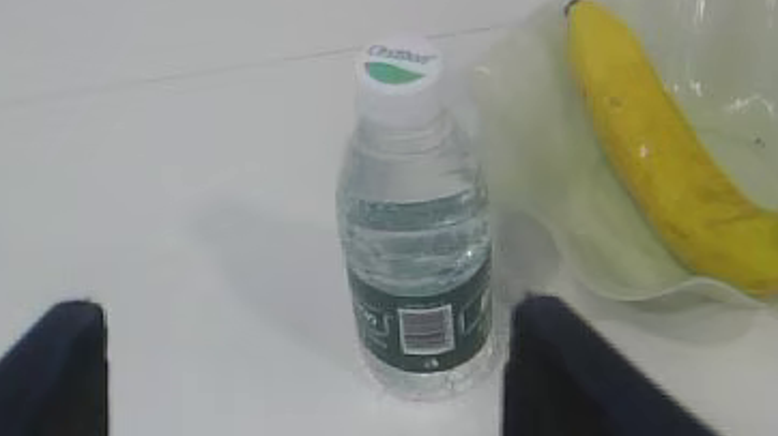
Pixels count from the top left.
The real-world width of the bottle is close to 56mm.
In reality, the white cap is 27mm wide.
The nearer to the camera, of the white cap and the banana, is the white cap.
